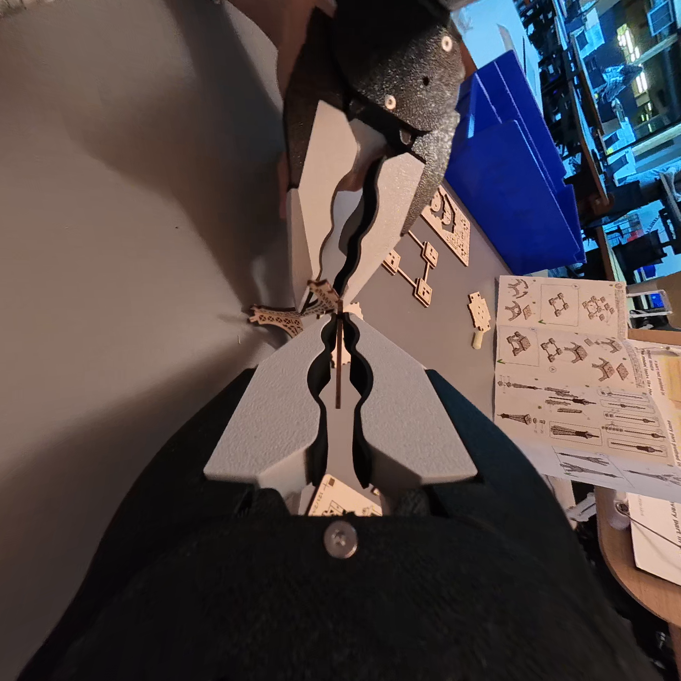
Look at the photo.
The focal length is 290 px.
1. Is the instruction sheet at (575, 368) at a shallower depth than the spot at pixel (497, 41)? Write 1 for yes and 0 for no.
1
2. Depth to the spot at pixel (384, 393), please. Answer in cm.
Approx. 8.5 cm
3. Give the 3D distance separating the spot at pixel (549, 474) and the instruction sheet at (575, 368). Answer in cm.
Approx. 17.4 cm
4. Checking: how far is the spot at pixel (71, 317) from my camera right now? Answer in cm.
Approx. 12.6 cm
